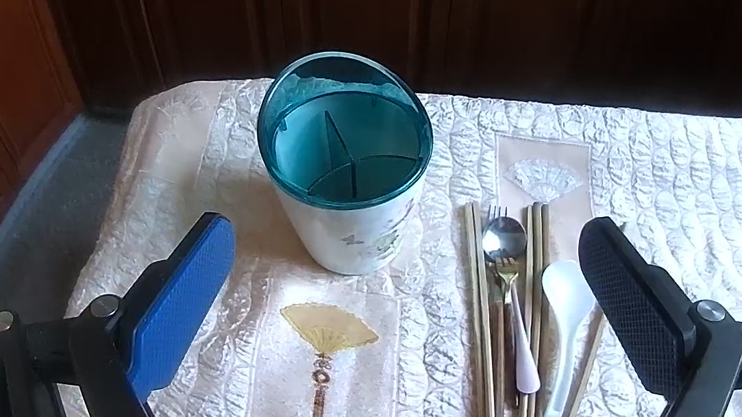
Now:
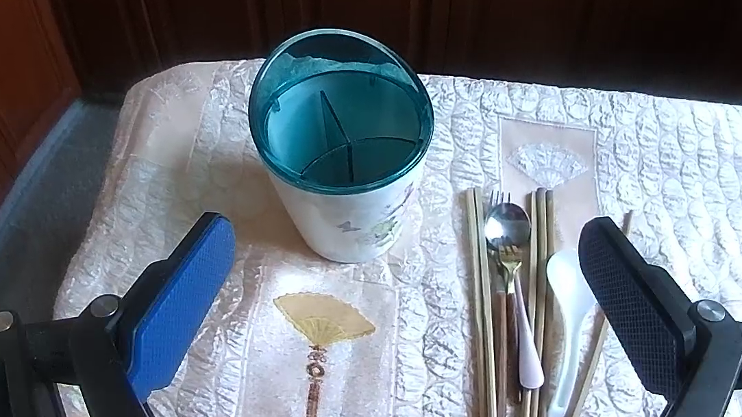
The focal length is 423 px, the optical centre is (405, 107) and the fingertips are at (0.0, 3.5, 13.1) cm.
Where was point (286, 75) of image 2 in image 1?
[291, 96]
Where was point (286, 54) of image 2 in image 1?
[292, 75]
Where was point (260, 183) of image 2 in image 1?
[266, 199]
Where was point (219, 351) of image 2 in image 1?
[228, 359]
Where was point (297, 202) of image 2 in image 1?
[303, 217]
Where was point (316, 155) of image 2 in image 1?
[322, 172]
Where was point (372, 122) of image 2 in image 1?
[374, 141]
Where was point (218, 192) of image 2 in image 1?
[225, 208]
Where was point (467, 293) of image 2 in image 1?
[466, 303]
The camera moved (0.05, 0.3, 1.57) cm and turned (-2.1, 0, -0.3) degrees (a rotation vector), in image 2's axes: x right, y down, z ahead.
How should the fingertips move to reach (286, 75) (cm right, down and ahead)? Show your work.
Match in image 1: (291, 96)
Lens distortion: small
With the camera's turn undone = (291, 96) rotated by (2.1, 0, 0.3) degrees = (291, 80)
Disparity in x = 291 - 286 = 5 px, too small to triangulate
Depth ≈ 29.5 cm
Right of the camera ≈ -8.6 cm
Down from the camera ≈ -2.3 cm
From the fingertips = (right, down, depth) - fingertips = (-8.6, -2.3, 29.5) - (0.0, 3.5, 13.1) = (-8.6, -5.8, 16.4) cm
Between the fingers? no
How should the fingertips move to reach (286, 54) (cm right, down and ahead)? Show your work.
Match in image 1: (292, 75)
Lens distortion: small
With the camera's turn undone = (292, 75) rotated by (2.1, 0, 0.3) degrees = (292, 59)
Disparity in x = 292 - 286 = 6 px, too small to triangulate
Depth ≈ 29.0 cm
Right of the camera ≈ -8.4 cm
Down from the camera ≈ -3.8 cm
From the fingertips = (right, down, depth) - fingertips = (-8.4, -3.8, 29.0) - (0.0, 3.5, 13.1) = (-8.4, -7.3, 15.9) cm
Between the fingers? no
